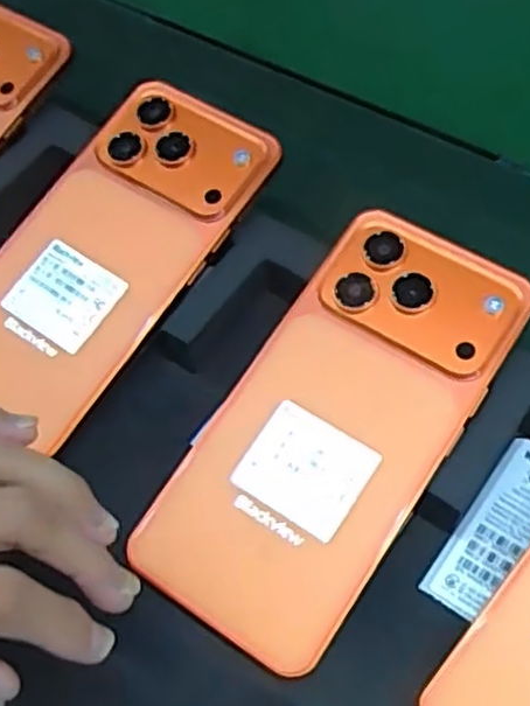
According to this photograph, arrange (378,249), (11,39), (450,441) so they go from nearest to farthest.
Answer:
1. (450,441)
2. (378,249)
3. (11,39)

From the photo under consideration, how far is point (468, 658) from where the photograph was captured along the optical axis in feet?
0.779

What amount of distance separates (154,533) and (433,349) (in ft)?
0.384

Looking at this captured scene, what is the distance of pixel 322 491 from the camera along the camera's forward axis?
10.30 inches

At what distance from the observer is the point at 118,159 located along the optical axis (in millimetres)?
330

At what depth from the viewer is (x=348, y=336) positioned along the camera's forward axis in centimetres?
28.4

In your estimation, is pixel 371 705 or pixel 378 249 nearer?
pixel 371 705

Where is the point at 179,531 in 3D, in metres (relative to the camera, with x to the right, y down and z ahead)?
(-0.029, 0.061, 0.264)

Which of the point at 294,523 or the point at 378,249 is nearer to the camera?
the point at 294,523

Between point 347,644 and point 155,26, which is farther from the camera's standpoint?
point 155,26

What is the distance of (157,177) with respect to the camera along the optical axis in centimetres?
32.6

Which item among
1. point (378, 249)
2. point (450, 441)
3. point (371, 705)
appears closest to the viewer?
point (371, 705)

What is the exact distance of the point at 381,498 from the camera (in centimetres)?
25.7

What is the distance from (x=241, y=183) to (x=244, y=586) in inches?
6.15

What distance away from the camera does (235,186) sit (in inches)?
12.38

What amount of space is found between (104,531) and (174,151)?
0.562 feet

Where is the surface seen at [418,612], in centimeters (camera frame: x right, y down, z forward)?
(5.2, 8.8, 25.8)

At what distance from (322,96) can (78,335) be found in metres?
0.198

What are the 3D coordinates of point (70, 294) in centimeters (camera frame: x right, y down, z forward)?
(-7.7, -2.3, 30.9)

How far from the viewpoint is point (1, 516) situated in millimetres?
199

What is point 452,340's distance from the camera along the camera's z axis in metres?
0.276

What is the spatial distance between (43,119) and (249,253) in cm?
12.3

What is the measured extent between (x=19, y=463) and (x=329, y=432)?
10.7 centimetres
